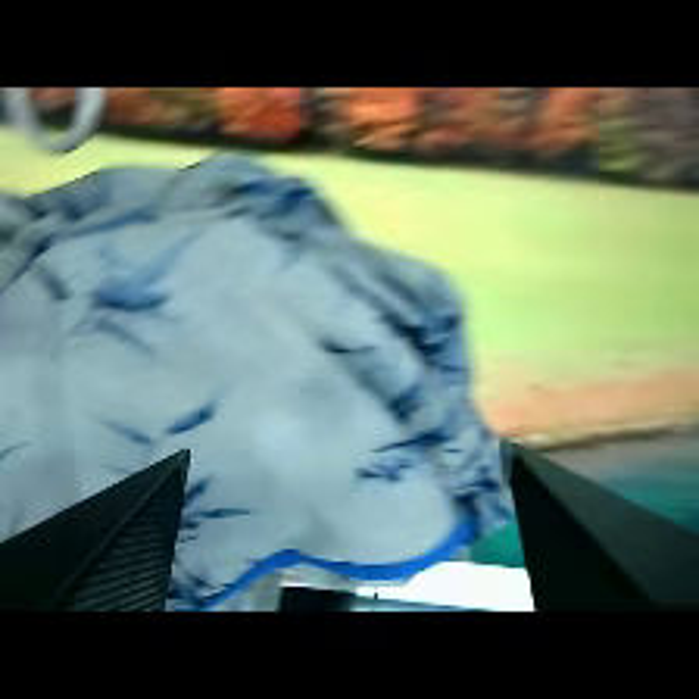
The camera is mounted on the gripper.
**How far does the surface at <394, 173> lie from the point of view of this shot?
[1] 0.203 meters
[2] 0.314 meters**
2

**Estimate the distance from the camera to the surface at <282, 113>.
[1] 0.609 meters
[2] 0.308 meters**
2

**Depth of the surface at <557, 407> from the viewer?
[1] 0.844 meters
[2] 0.537 meters
[3] 0.342 meters**
3

**How far away does the surface at <229, 135> sit from the point where this was shot?
[1] 0.125 meters
[2] 0.311 meters
[3] 0.197 meters
[4] 0.080 meters**
2

**Tell me the distance from the viewpoint to the surface at <684, 157>.
[1] 0.161 meters
[2] 1.216 meters
[3] 0.316 meters
[4] 0.620 meters**
3

